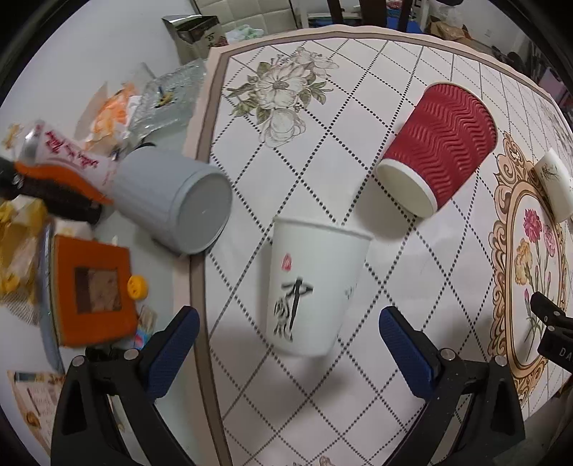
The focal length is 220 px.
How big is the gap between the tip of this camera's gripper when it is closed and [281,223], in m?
0.048

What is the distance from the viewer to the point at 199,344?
0.664 feet

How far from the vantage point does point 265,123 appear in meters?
0.225

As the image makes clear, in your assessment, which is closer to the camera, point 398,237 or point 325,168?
point 398,237

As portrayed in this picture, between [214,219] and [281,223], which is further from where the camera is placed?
[214,219]

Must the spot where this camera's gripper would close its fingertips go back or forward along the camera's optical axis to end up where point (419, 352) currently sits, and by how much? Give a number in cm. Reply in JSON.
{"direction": "back", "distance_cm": 5.9}

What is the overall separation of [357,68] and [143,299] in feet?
1.363

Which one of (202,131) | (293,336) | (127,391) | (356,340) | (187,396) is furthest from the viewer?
(202,131)

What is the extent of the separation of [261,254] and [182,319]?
113 millimetres

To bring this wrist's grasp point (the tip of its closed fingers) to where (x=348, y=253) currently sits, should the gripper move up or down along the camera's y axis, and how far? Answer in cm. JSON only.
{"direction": "up", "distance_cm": 2.9}

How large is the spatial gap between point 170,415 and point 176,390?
57 mm

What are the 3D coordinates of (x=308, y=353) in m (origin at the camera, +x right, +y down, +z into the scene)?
(0.014, 0.075, 0.136)

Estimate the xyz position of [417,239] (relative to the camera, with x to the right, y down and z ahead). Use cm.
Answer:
(11.9, -0.3, 17.8)

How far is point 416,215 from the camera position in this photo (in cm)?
17.3

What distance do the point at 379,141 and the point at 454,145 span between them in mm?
93

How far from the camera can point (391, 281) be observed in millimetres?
178

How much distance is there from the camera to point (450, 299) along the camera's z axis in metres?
0.163

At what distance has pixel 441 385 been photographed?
51mm

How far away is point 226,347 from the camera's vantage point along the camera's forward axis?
0.646 feet

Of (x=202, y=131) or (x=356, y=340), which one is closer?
(x=356, y=340)

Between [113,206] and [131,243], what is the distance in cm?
9.1

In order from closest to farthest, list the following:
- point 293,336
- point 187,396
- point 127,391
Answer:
point 127,391 < point 293,336 < point 187,396

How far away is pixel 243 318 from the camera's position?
198mm

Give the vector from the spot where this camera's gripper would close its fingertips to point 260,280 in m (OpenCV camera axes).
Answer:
(-0.025, 0.000, 0.070)

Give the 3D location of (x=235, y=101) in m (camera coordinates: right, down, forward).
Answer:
(-0.069, -0.187, 0.241)

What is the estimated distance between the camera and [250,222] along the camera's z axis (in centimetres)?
21.0

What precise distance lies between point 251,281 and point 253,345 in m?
0.062
